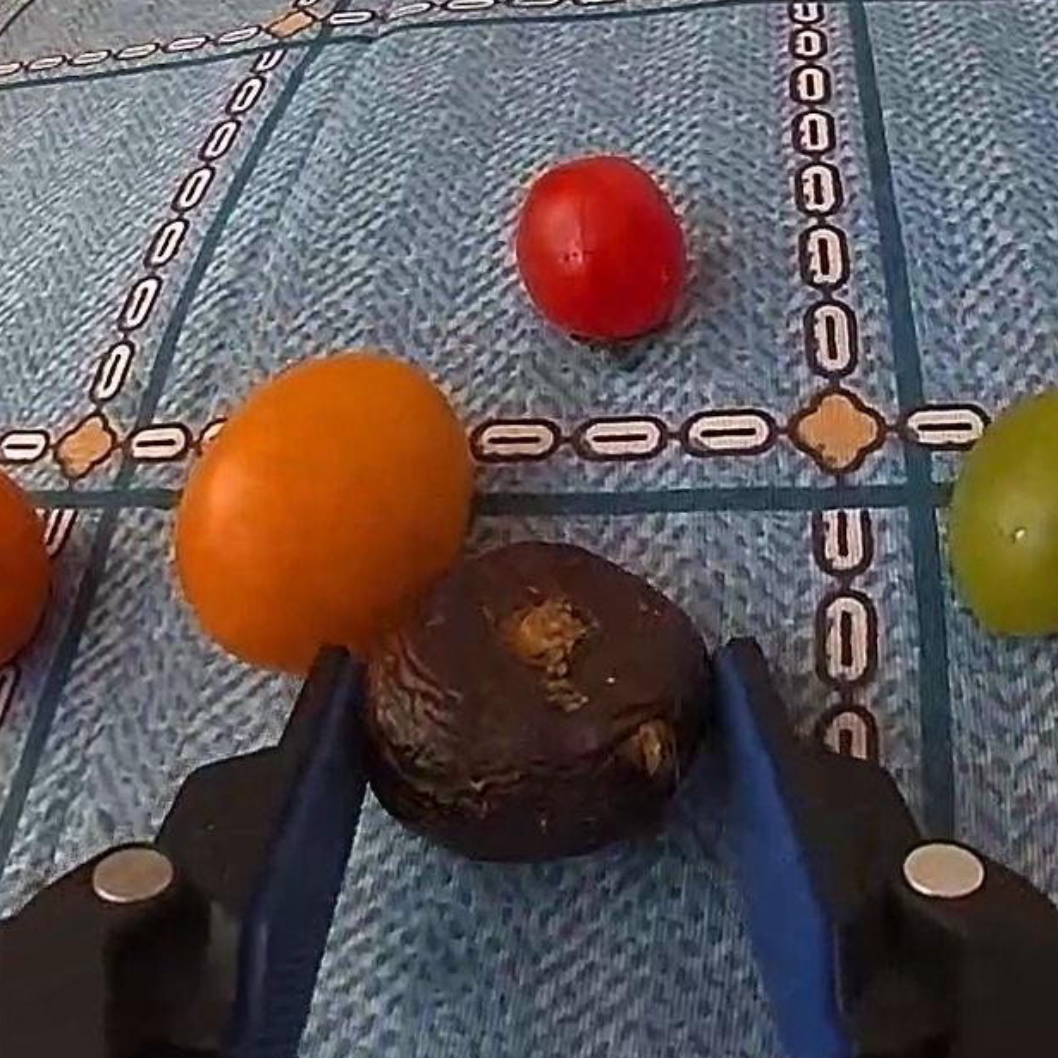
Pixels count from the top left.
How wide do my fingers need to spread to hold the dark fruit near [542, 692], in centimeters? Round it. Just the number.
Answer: 4
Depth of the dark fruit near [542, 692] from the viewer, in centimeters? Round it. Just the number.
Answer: 11
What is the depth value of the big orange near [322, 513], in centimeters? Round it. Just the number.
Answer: 12
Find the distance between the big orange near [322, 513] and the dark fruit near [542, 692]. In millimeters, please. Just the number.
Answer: 35
